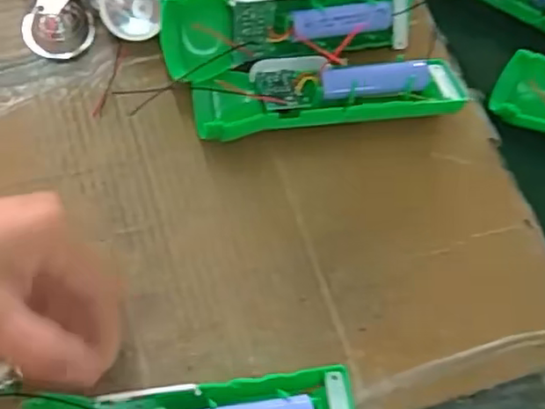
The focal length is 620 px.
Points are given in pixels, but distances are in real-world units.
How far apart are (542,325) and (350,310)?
102mm

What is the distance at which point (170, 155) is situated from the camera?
371mm

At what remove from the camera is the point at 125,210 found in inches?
13.88

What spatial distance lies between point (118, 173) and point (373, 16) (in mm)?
179

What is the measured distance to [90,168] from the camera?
360mm

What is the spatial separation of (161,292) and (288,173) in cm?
10.4

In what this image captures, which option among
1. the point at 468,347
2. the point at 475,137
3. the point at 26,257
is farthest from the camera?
the point at 475,137

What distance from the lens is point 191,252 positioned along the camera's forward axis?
346 millimetres

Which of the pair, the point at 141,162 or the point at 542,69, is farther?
the point at 542,69

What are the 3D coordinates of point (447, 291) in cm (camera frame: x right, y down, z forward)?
(9.6, 4.9, 35.1)

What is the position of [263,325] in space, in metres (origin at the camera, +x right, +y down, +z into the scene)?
(-0.006, 0.067, 0.338)

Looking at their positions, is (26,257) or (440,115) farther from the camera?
(440,115)

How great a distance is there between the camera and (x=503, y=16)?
0.440 metres

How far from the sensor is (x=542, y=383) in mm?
339

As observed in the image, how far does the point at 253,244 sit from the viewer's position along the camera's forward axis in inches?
13.82

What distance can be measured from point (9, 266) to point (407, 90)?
244mm

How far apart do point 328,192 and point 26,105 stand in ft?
0.626

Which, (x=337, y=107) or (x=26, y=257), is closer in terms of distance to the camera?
(x=26, y=257)

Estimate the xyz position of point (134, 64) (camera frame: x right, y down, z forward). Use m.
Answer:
(-0.088, -0.089, 0.390)

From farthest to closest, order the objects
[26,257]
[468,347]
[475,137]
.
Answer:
[475,137] > [468,347] > [26,257]

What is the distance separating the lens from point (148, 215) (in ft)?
1.157

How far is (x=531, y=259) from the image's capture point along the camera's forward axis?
360 millimetres
